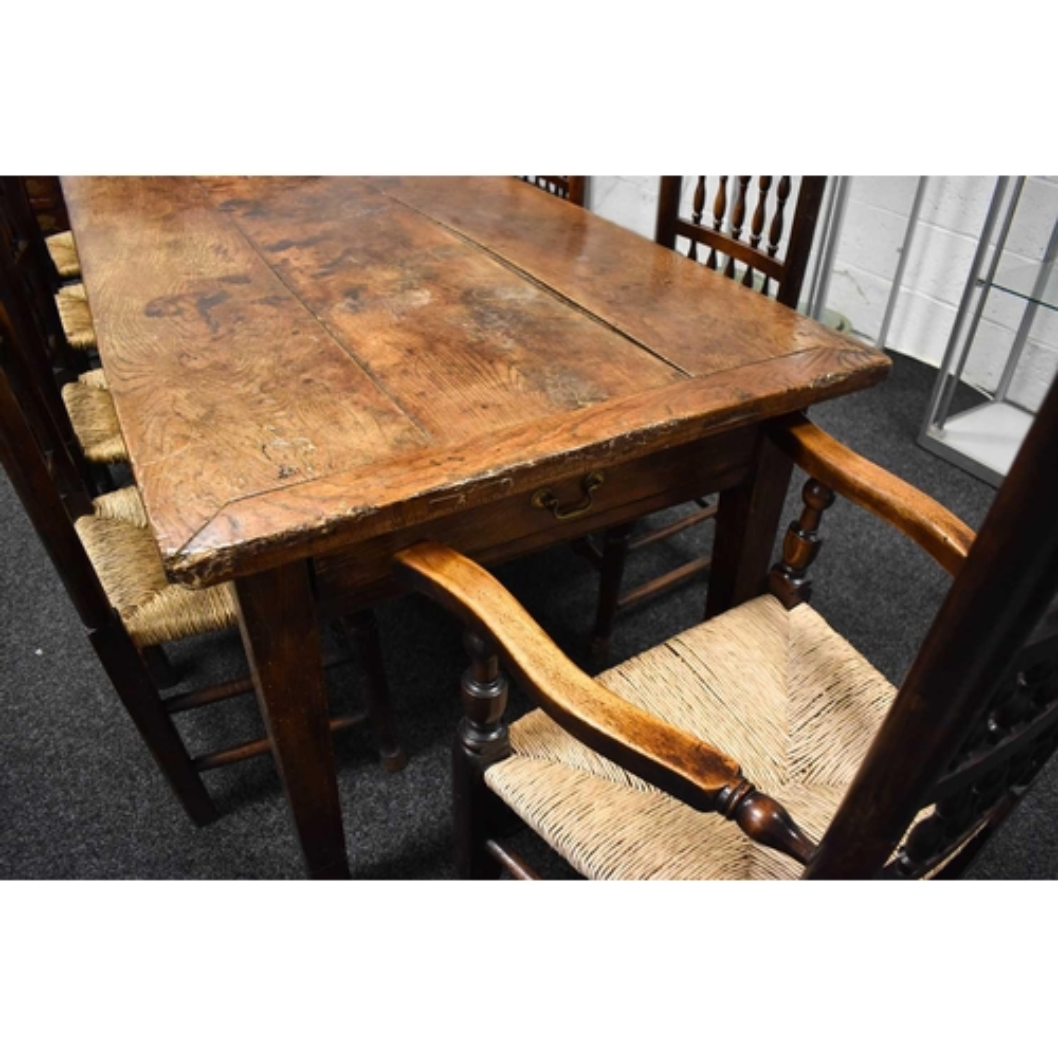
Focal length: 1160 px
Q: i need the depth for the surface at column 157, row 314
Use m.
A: 1.33 meters
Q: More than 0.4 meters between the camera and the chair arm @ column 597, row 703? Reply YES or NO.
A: YES
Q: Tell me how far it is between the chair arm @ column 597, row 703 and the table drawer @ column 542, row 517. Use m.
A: 0.27 meters
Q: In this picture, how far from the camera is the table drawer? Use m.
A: 1.16 meters
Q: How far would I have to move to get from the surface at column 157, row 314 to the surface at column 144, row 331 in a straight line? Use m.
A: 0.05 meters
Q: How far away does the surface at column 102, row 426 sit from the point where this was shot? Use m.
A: 1.66 meters
